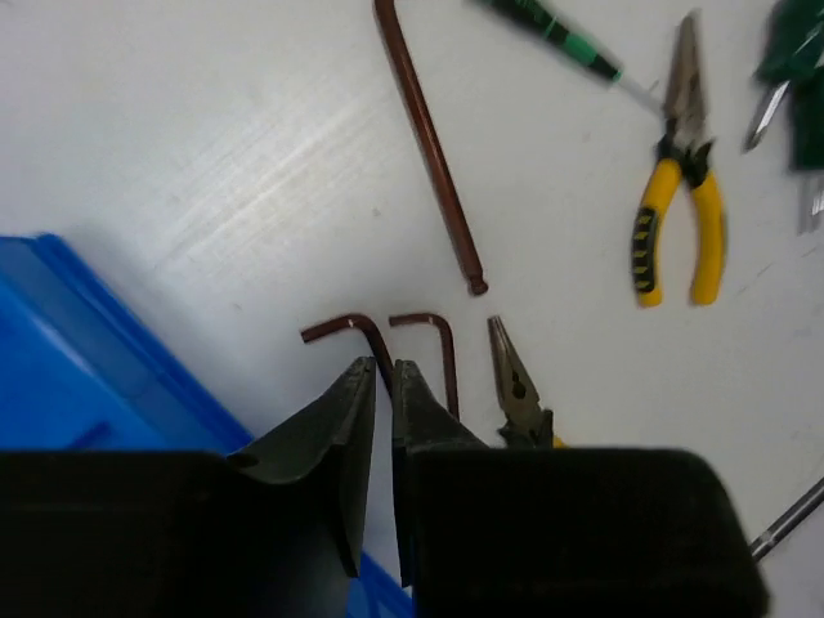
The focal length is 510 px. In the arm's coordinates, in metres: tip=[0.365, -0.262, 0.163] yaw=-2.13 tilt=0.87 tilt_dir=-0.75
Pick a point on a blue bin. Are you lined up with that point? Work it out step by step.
Blue bin: pixel (90, 383)
Spot straight below the gripper: (342, 335)
Gap right in the picture: about -0.100 m
Gap up in the picture: about -0.010 m
Picture right, in the arm's axes = (cos(yaw), sin(yaw)) = (cos(-2.13), sin(-2.13)) = (-0.531, -0.848)
Picture up, in the arm's axes = (-sin(yaw), cos(yaw)) = (0.848, -0.531)
Move = gap right * picture right + gap up * picture up = -0.100 * (-0.531, -0.848) + (-0.010) * (0.848, -0.531) = (0.045, 0.090) m
New position = tip + move = (0.365, -0.262) + (0.045, 0.090) = (0.410, -0.172) m
Length of the move = sqrt(0.045^2 + 0.090^2) = 0.101 m
Lined up (within 0.02 m)? 0.101 >= 0.02, so no
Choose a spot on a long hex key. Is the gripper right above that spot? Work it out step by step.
Long hex key: pixel (430, 142)
Spot straight below the gripper: (342, 335)
Gap right in the picture: about 0.047 m
Gap up in the picture: about 0.105 m
Picture right, in the arm's axes = (cos(yaw), sin(yaw)) = (cos(-2.13), sin(-2.13)) = (-0.531, -0.848)
Picture up, in the arm's axes = (-sin(yaw), cos(yaw)) = (0.848, -0.531)
Move = gap right * picture right + gap up * picture up = 0.047 * (-0.531, -0.848) + 0.105 * (0.848, -0.531) = (0.064, -0.096) m
New position = tip + move = (0.365, -0.262) + (0.064, -0.096) = (0.429, -0.358) m
Length of the move = sqrt(0.064^2 + (-0.096)^2) = 0.115 m
Lined up (within 0.02 m)? 0.115 >= 0.02, so no
